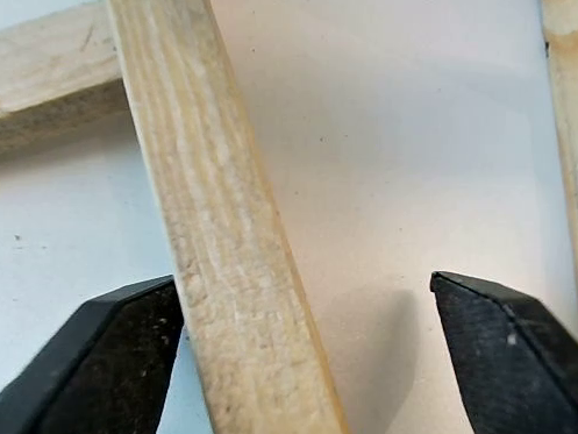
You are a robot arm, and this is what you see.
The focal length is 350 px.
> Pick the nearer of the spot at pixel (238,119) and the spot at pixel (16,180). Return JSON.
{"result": "spot at pixel (238,119)"}
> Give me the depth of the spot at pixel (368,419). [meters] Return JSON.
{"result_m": 0.094}
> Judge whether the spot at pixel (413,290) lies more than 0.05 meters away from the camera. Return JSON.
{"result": true}
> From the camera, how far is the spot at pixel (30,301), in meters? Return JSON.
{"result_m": 0.096}
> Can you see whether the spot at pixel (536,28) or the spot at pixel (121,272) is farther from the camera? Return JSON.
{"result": "spot at pixel (536,28)"}
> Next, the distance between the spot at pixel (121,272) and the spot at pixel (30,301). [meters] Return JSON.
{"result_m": 0.024}
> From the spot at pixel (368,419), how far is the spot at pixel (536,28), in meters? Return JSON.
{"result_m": 0.153}
